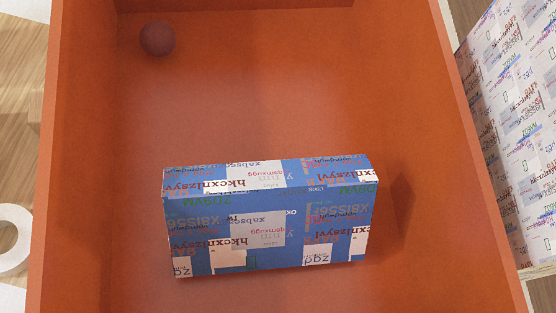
sensor-to-box located at (268, 213) distance: 391 mm
measured distance the box located at (268, 213) to the ball located at (157, 38): 236 mm
estimated depth of the ball located at (157, 38): 498 mm
